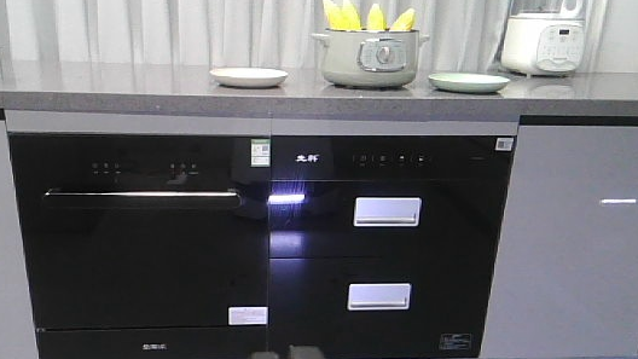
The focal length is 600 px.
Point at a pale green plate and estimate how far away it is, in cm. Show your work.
Position in the image: (470, 82)
Endpoints: (429, 81), (506, 84)
Span in pixels = √((506 - 429)² + (84 - 81)²) = 77 px
Physical span ≈ 17.7 cm
Depth = focal length · physical span / span in pixels = 600 · 17.7 / 77 = 137.9 cm
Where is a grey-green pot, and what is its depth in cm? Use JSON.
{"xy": [367, 59], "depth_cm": 141.4}
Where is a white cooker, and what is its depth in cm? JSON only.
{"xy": [543, 42], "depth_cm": 176.0}
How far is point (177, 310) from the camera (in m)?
1.531
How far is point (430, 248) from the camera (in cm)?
152.6
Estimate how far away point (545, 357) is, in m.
1.684
